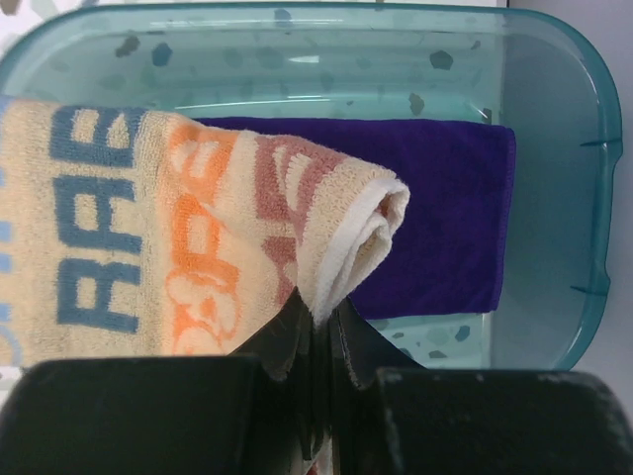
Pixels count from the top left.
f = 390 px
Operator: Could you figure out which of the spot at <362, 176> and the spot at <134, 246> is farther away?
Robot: the spot at <134, 246>
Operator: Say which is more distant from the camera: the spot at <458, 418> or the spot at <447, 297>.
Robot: the spot at <447, 297>
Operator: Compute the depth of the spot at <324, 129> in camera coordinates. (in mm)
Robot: 286 millimetres
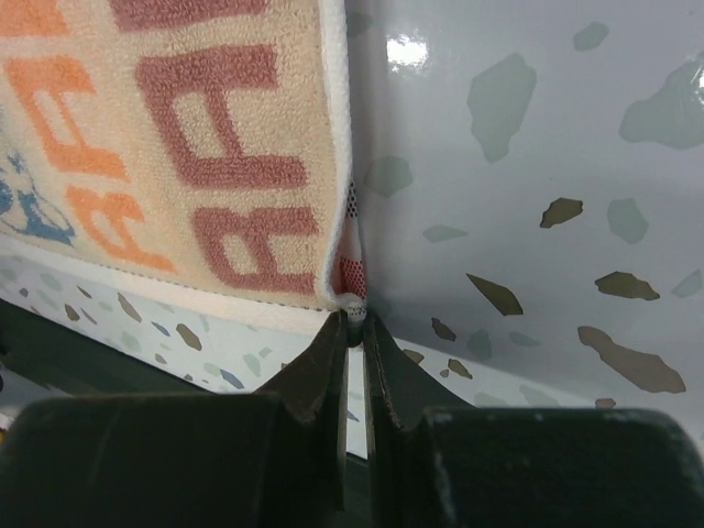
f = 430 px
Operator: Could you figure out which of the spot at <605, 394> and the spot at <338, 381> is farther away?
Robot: the spot at <605, 394>
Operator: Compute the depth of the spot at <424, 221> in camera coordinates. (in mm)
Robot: 116 millimetres
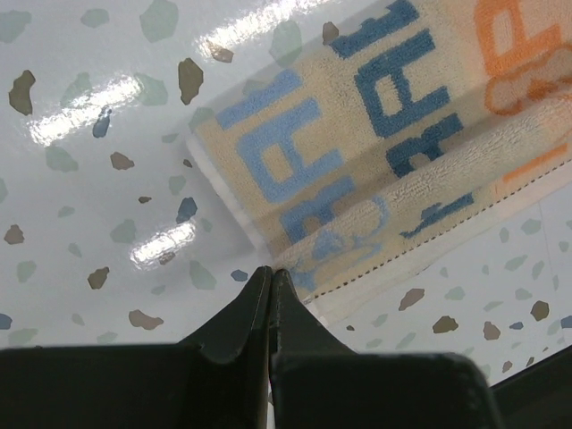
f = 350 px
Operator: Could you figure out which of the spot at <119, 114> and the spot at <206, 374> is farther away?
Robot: the spot at <119, 114>
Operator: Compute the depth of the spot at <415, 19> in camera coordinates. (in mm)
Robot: 161 millimetres
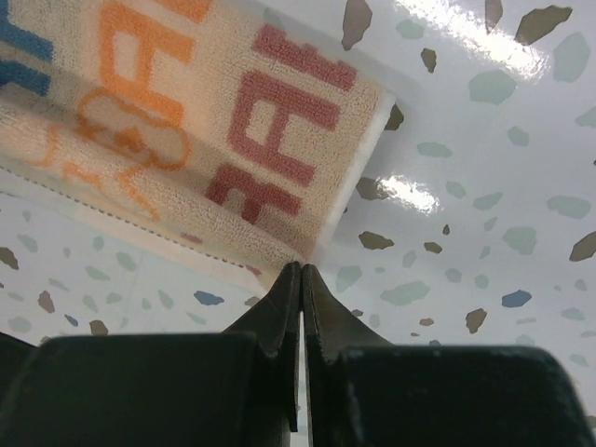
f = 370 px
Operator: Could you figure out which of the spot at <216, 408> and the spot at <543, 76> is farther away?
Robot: the spot at <543, 76>
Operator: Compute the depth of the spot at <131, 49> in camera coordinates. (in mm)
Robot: 155 millimetres
